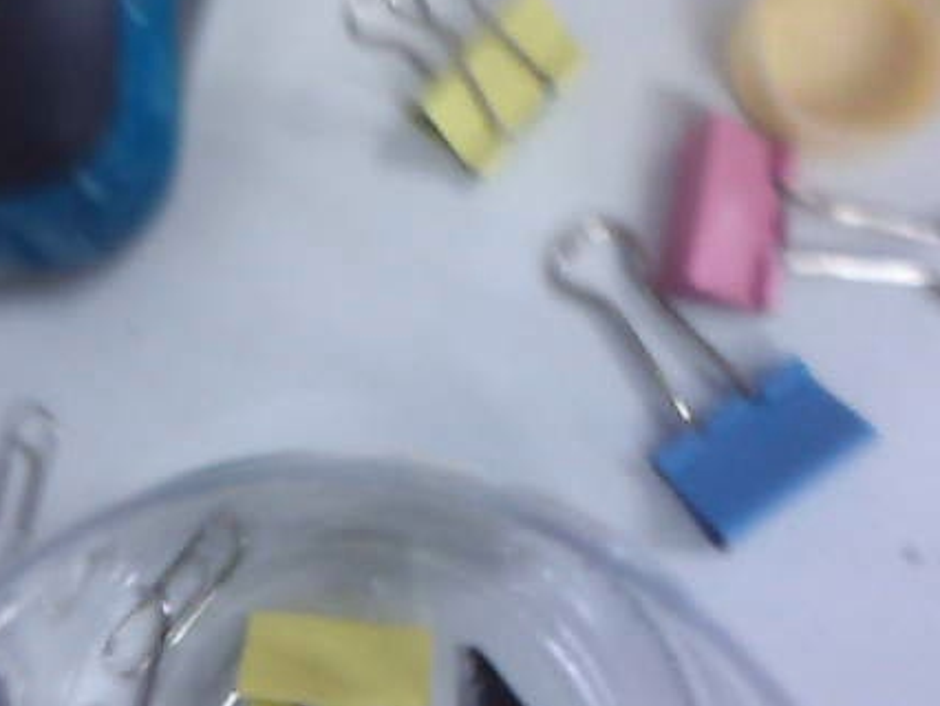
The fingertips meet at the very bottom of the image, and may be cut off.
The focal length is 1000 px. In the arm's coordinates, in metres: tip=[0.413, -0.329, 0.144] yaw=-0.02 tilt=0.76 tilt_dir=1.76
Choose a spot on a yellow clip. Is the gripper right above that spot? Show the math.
Yellow clip: pixel (343, 669)
Spot straight below the gripper: (325, 633)
Offset right in the image ≈ 0.003 m
Offset up in the image ≈ -0.004 m
Image right, in the arm's axes = (cos(yaw), sin(yaw)) = (cos(-0.02), sin(-0.02)) = (1.000, -0.020)
Image up, in the arm's axes = (-sin(yaw), cos(yaw)) = (0.020, 1.000)
Move = offset right × image right + offset up × image up = 0.003 × (1.000, -0.020) + (-0.004) × (0.020, 1.000) = (0.003, -0.004) m
New position = tip + move = (0.413, -0.329) + (0.003, -0.004) = (0.416, -0.333) m
Distance to move = √(0.003² + (-0.004)²) = 0.005 m
Lined up (within 0.02 m)? 0.005 < 0.02, so yes
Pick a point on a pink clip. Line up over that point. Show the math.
Pink clip: pixel (727, 215)
Spot straight below the gripper: (325, 633)
Offset right in the image ≈ 0.058 m
Offset up in the image ≈ 0.060 m
Image right, in the arm's axes = (cos(yaw), sin(yaw)) = (cos(-0.02), sin(-0.02)) = (1.000, -0.020)
Image up, in the arm's axes = (-sin(yaw), cos(yaw)) = (0.020, 1.000)
Move = offset right × image right + offset up × image up = 0.058 × (1.000, -0.020) + 0.060 × (0.020, 1.000) = (0.059, 0.059) m
New position = tip + move = (0.413, -0.329) + (0.059, 0.059) = (0.472, -0.270) m
Distance to move = √(0.059² + 0.059²) = 0.083 m
Lined up before the move (within 0.02 m)? 0.083 ≥ 0.02, so no
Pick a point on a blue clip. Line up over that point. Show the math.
Blue clip: pixel (740, 460)
Spot straight below the gripper: (325, 633)
Offset right in the image ≈ 0.058 m
Offset up in the image ≈ 0.026 m
Image right, in the arm's axes = (cos(yaw), sin(yaw)) = (cos(-0.02), sin(-0.02)) = (1.000, -0.020)
Image up, in the arm's axes = (-sin(yaw), cos(yaw)) = (0.020, 1.000)
Move = offset right × image right + offset up × image up = 0.058 × (1.000, -0.020) + 0.026 × (0.020, 1.000) = (0.059, 0.025) m
New position = tip + move = (0.413, -0.329) + (0.059, 0.025) = (0.472, -0.304) m
Distance to move = √(0.059² + 0.025²) = 0.064 m
Lined up before the move (within 0.02 m)? 0.064 ≥ 0.02, so no
